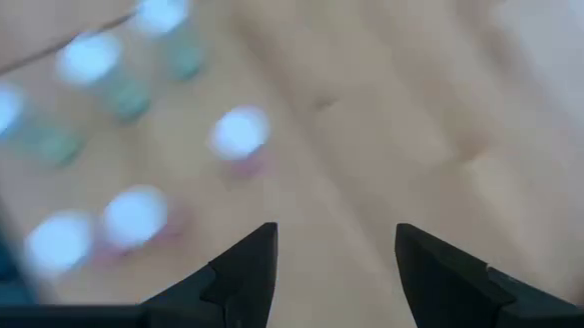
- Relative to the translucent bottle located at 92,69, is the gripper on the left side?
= no
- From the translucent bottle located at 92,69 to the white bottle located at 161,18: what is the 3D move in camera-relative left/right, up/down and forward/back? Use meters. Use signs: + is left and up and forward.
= (-0.033, +0.032, +0.010)
